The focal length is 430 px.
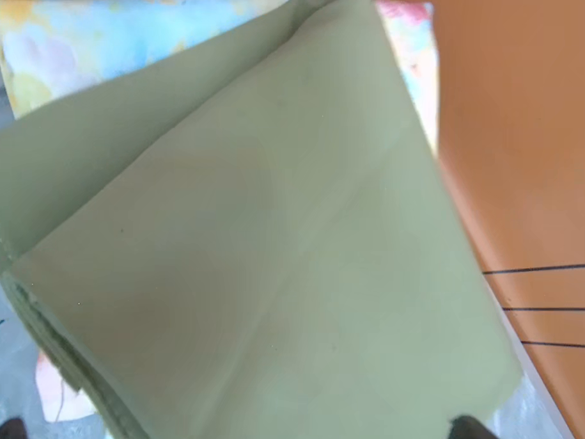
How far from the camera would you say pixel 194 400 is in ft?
0.417

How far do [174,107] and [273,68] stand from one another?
0.039 m

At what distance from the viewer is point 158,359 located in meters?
0.118

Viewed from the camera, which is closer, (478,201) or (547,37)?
(547,37)

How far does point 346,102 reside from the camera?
0.178 meters

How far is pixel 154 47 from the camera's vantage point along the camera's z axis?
0.538 feet

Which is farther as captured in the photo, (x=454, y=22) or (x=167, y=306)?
(x=454, y=22)

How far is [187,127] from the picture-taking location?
0.448 ft

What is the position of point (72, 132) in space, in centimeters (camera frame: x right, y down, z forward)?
(-7.5, -2.8, 13.6)

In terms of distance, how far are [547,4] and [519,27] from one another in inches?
0.74

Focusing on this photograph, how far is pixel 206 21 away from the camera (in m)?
0.171

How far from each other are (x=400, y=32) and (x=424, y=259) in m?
0.111

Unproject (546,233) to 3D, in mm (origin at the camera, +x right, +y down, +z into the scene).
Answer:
(192, 9, 358)

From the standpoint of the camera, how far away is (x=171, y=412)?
120mm

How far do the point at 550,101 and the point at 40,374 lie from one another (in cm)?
33.0

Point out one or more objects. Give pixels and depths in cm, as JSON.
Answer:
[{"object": "olive green skirt", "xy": [261, 285], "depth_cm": 15.0}, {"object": "floral skirt", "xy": [94, 39], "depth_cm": 15.7}]

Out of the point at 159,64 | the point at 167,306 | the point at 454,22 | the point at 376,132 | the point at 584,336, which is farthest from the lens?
the point at 584,336

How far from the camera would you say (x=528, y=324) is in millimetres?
417
